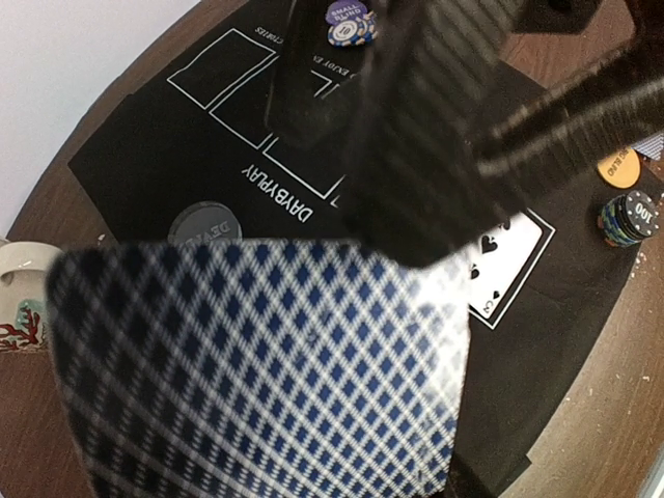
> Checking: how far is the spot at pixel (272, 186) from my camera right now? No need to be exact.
Estimated at 27 cm.
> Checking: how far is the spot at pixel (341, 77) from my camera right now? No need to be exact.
Estimated at 29 cm.
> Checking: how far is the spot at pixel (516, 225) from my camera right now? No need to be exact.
Estimated at 24 cm.
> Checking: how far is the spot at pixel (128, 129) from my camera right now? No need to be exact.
Estimated at 29 cm.
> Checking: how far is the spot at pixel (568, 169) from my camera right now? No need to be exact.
Estimated at 4 cm.
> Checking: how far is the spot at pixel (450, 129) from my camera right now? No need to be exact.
Estimated at 3 cm.
